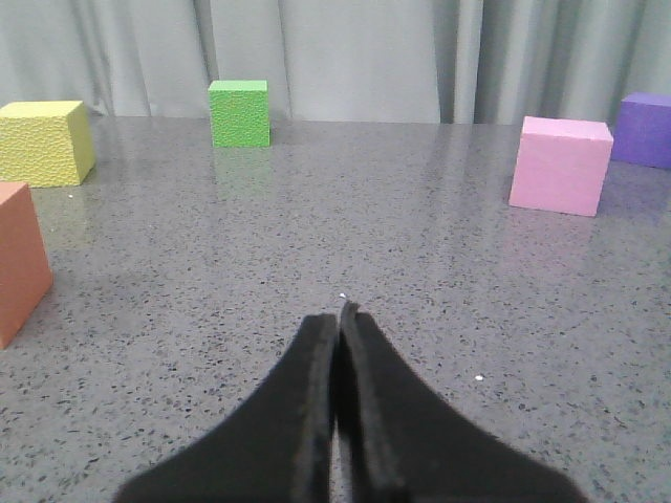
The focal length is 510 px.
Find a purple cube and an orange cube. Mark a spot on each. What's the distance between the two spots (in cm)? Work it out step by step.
Purple cube: pixel (642, 135), depth: about 50.6 cm
Orange cube: pixel (26, 278), depth: about 26.6 cm
Offset in the image plane: about 47.1 cm
Depth offset = 50.6 - 26.6 = 24.0 cm
Straight-line distance = sqrt(offset in the image plane^2 + depth offset^2) = sqrt(47.1^2 + 24.0^2) = 52.9 cm
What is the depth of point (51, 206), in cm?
40.0
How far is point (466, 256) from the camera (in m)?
0.33
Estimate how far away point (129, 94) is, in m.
0.68
